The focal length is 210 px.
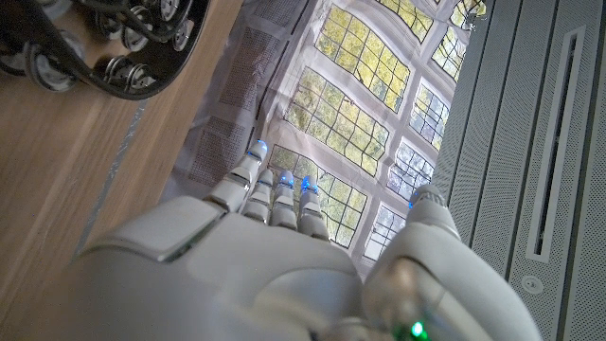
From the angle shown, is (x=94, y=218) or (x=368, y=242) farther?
(x=368, y=242)

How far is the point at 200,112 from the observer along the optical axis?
0.555 meters

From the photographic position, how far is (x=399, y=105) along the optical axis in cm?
72.9

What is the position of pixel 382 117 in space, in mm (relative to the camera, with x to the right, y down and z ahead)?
(251, -185, 699)

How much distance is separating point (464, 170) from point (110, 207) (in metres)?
1.824

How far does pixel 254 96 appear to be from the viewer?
1.815ft

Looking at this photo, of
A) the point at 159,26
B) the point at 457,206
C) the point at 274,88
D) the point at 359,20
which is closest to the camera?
the point at 159,26

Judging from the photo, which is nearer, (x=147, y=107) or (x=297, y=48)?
(x=147, y=107)

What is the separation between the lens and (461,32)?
879mm

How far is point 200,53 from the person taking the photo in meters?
0.428

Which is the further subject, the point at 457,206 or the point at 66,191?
the point at 457,206

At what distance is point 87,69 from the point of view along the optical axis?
0.437ft

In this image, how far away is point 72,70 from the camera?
129mm

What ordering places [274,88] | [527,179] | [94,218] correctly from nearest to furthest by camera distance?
[94,218] → [274,88] → [527,179]

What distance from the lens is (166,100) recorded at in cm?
36.1

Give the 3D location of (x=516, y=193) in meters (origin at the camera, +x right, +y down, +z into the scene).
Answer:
(1.170, 0.081, 1.169)

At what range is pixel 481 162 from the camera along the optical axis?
4.580 feet

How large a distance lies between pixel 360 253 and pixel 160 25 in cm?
67.4

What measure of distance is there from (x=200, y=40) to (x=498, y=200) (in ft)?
5.293

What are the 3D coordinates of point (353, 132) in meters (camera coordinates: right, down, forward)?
(0.145, -0.130, 0.647)

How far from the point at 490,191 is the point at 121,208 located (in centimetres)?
171.2

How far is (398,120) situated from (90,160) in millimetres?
765

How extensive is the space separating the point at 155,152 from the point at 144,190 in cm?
7.6
